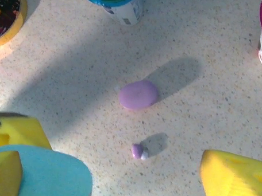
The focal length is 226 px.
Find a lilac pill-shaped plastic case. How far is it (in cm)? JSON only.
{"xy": [138, 94], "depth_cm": 33.6}
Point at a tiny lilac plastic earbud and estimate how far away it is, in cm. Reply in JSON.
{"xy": [137, 152], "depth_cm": 32.3}
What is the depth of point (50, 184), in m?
0.091
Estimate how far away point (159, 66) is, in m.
0.366
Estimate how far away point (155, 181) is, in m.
0.316
